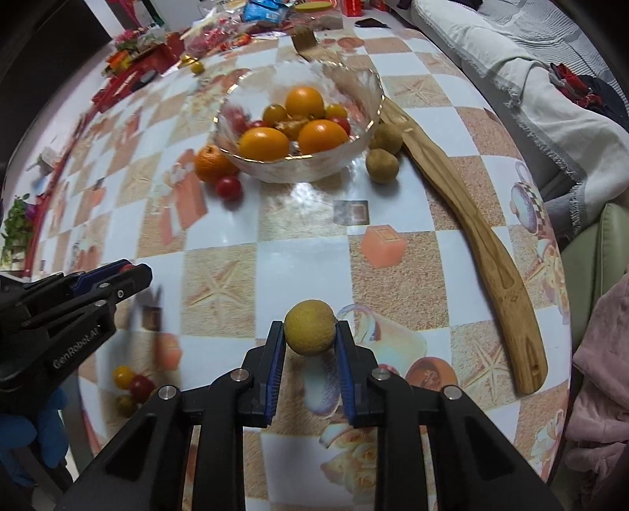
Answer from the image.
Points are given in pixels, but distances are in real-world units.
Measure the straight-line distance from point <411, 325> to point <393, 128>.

About 141mm.

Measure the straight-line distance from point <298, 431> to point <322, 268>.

About 109mm.

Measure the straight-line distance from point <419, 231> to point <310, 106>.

About 128mm.

